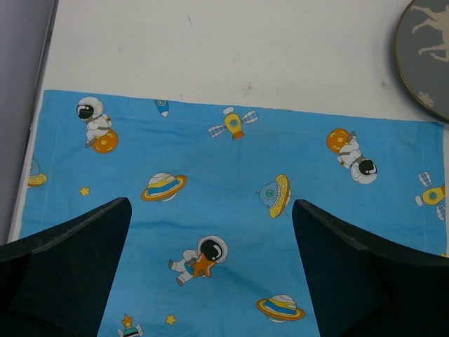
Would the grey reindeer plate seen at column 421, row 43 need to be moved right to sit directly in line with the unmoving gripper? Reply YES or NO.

NO.

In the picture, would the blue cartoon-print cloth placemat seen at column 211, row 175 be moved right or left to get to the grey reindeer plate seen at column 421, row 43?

Right.

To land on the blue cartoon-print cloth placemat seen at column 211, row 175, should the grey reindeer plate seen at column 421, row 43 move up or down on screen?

Down.

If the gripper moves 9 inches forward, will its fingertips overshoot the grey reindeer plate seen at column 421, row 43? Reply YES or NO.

NO.

